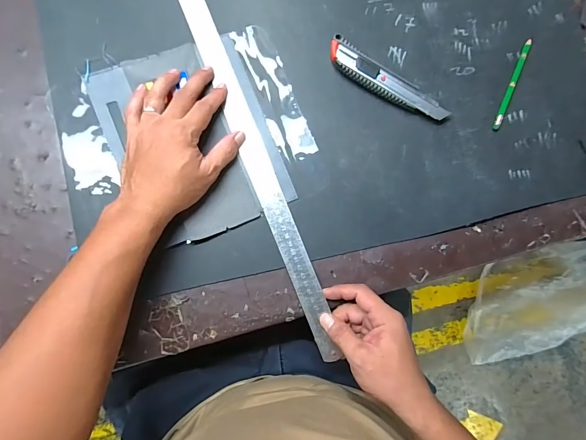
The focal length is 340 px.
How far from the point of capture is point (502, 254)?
0.406m

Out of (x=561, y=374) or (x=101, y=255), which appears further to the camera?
(x=561, y=374)

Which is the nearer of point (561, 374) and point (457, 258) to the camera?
point (457, 258)

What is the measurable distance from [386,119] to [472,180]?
13.3cm

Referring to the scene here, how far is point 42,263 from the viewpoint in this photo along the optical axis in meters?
0.395

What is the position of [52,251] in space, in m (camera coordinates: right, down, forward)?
(-0.259, 0.035, 0.396)

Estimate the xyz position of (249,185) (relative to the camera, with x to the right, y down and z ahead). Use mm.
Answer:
(-49, -41, 403)

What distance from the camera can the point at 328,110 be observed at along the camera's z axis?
0.420 meters

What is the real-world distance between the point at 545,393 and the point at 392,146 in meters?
1.283

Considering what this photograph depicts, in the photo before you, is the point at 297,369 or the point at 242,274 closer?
the point at 242,274

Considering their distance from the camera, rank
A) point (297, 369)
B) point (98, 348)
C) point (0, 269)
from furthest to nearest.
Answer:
point (297, 369)
point (0, 269)
point (98, 348)

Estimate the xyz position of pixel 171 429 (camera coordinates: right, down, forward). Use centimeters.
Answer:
(-14.5, 25.3, 42.7)

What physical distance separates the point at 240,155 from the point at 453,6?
0.346 meters

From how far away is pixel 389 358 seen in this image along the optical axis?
1.095ft

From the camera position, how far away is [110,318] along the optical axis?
31.6 centimetres

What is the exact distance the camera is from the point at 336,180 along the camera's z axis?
0.410 meters

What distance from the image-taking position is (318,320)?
0.390m

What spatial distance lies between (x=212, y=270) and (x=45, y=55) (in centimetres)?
30.7

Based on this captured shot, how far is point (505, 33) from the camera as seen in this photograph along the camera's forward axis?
1.428 ft

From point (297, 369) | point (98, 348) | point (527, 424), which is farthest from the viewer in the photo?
point (527, 424)

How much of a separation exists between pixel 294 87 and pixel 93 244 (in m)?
0.277

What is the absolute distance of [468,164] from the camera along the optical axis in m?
0.411

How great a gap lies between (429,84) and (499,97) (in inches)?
3.73
